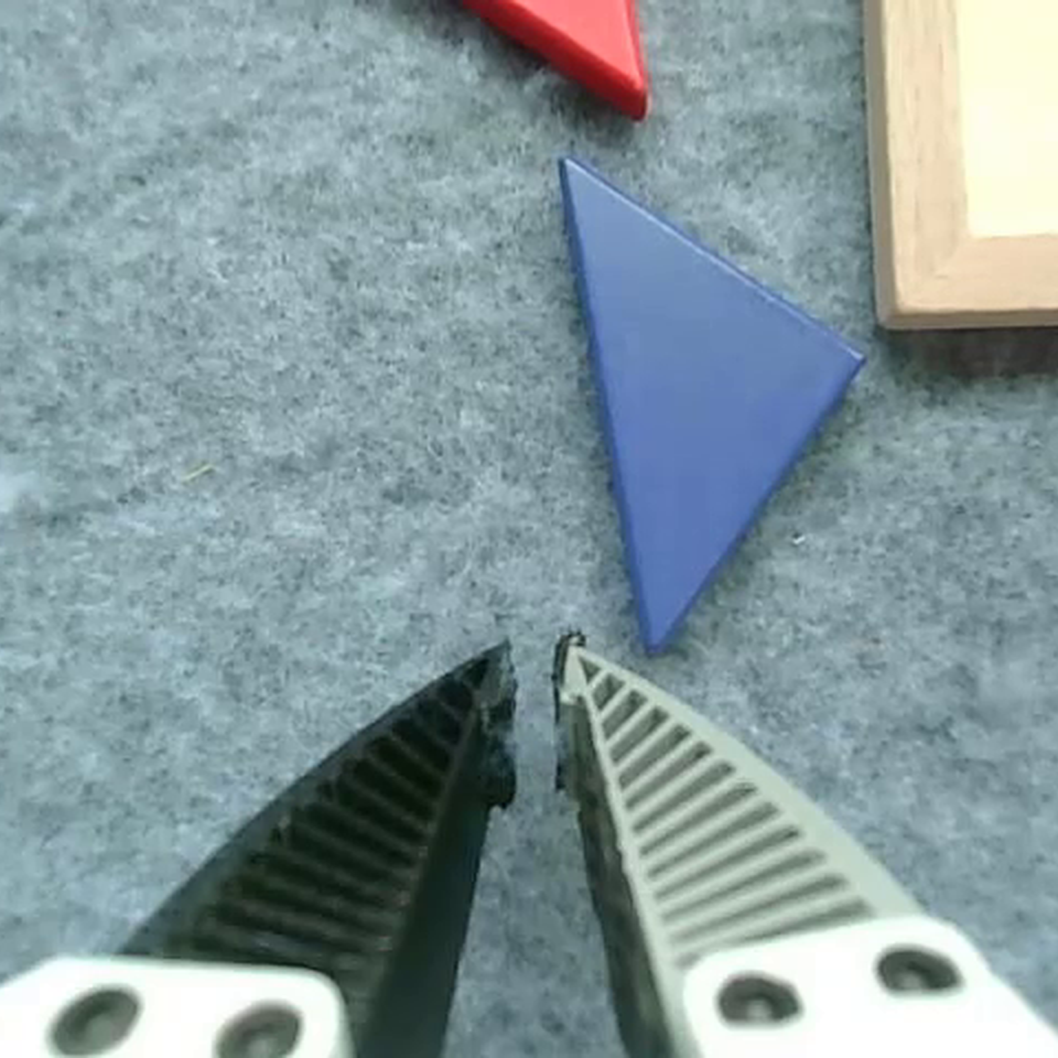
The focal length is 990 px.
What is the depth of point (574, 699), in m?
0.114
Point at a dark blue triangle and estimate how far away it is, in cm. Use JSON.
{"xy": [691, 406], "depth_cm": 12.6}
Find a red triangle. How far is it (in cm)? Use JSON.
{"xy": [569, 34], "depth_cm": 13.0}
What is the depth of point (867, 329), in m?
0.135
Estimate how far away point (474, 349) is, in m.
0.137
